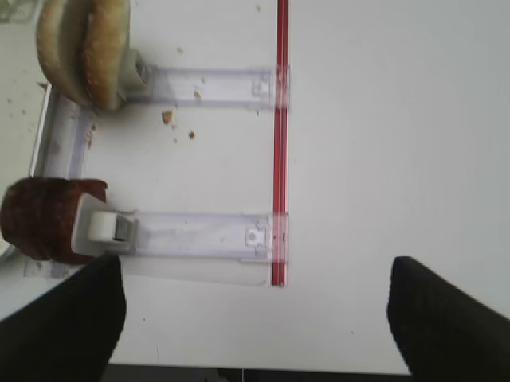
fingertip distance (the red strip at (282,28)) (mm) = 288
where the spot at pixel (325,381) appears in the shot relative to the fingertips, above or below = below
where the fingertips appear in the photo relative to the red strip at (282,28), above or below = below
